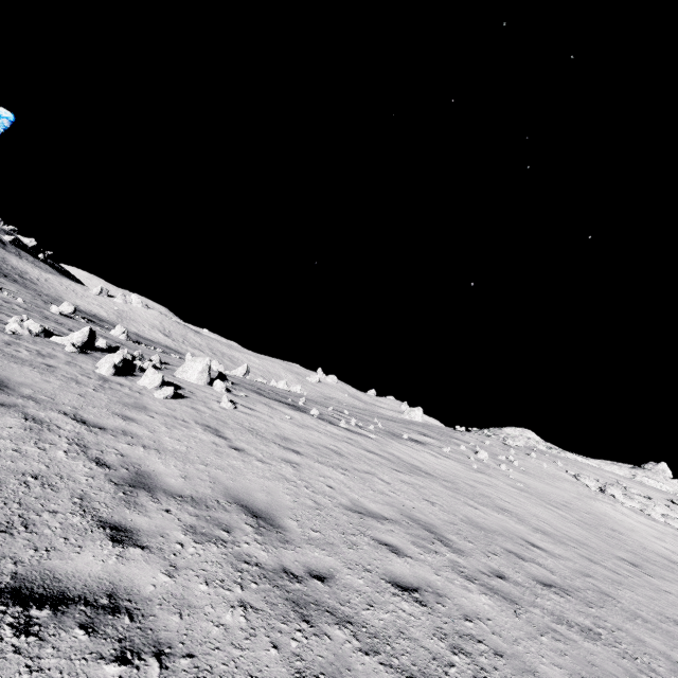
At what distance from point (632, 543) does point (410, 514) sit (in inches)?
536

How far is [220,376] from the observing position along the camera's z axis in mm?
16500

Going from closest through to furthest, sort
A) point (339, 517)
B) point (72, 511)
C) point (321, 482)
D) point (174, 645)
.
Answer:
point (174, 645), point (72, 511), point (339, 517), point (321, 482)

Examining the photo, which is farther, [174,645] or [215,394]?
[215,394]

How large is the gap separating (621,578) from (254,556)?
11.1 meters

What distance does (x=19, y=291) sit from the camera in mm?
34344

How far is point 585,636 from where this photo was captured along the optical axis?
17.6 ft

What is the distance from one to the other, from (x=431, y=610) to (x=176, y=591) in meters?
3.20

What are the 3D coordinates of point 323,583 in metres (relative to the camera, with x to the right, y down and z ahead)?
(-0.19, 2.94, 4.09)

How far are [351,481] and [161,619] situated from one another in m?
6.10

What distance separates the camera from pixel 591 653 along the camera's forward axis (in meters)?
4.90

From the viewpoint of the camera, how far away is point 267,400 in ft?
52.2

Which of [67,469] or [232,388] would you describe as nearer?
[67,469]

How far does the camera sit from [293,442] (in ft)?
33.6

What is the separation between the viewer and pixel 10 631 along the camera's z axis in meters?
2.26

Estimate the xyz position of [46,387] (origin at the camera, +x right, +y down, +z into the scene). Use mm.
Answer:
(-6258, 1030, 7242)

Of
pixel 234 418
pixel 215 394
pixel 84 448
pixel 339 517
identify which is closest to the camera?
pixel 84 448

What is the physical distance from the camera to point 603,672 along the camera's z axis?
4.52m

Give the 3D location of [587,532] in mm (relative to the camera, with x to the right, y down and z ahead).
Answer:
(9801, 7628, 13375)

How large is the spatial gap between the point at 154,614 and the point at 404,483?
8438 mm

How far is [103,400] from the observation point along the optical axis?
25.3 ft

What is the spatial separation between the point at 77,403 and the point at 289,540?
539 cm

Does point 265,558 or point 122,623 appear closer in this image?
point 122,623
